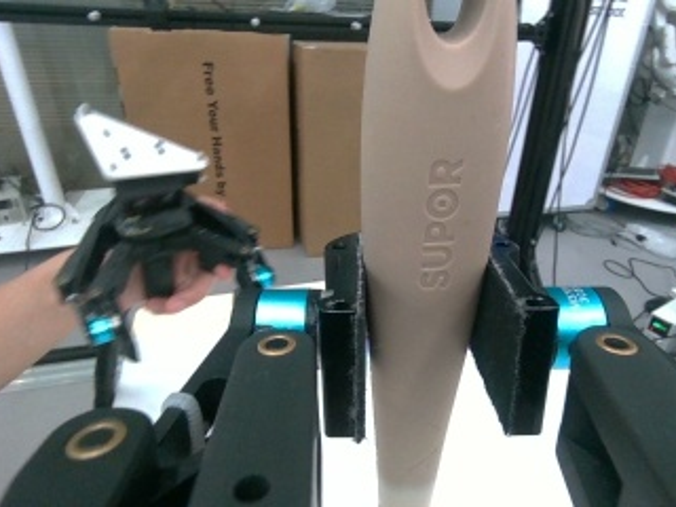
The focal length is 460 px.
### How far away does point <339, 216> sit from the point where this was shot?
2.09m

### Not the pixel distance, the real one: how far is point <482, 94> from point <148, 220>?
0.32m

### So is point <579, 176> further from the camera than 3m, would you say? Answer yes or no.
no

